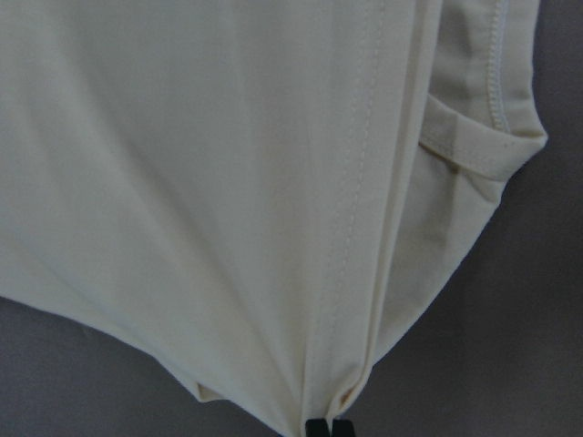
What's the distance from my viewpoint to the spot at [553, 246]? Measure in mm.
about 172mm
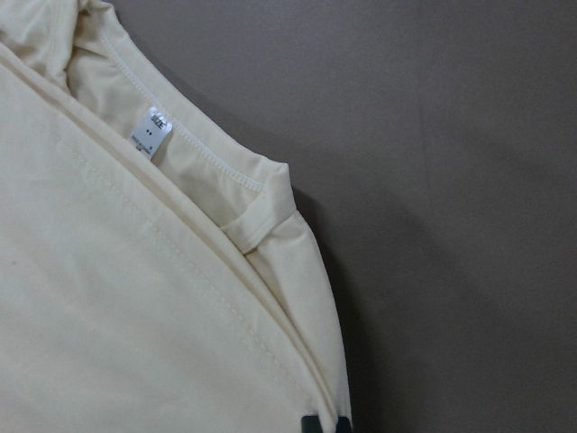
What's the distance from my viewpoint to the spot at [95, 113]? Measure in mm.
about 246mm
